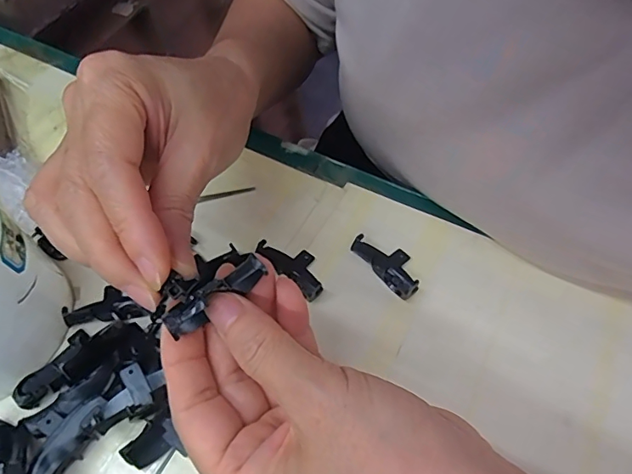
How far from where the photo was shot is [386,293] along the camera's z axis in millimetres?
253

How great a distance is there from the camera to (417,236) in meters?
0.274

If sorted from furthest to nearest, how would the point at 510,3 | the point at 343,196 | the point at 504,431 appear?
the point at 343,196, the point at 504,431, the point at 510,3

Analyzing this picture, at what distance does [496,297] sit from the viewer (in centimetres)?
25.2

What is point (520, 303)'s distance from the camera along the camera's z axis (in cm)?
25.0

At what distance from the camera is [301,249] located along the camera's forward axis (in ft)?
0.888

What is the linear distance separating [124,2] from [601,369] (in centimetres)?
74.9

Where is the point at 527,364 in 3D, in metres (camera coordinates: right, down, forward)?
(0.101, 0.061, 0.233)

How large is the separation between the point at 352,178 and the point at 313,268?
6.8 cm

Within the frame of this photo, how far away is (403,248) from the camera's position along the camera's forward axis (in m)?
0.270

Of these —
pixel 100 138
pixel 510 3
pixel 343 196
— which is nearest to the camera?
pixel 100 138

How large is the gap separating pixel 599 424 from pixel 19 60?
44.7 cm

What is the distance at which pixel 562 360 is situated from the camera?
0.232 meters

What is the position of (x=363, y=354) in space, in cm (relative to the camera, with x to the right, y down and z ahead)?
(2.4, 5.8, 24.0)

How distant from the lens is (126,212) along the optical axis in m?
0.162

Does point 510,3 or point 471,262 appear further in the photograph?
point 471,262

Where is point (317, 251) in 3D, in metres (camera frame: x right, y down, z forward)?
(0.001, 0.008, 0.270)

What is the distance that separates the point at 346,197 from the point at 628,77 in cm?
15.7

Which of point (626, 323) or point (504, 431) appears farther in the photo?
point (626, 323)

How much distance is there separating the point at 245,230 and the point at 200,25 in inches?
28.10

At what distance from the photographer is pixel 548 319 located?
9.63 inches

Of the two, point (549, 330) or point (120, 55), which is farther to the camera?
point (549, 330)

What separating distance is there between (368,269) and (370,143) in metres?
0.097
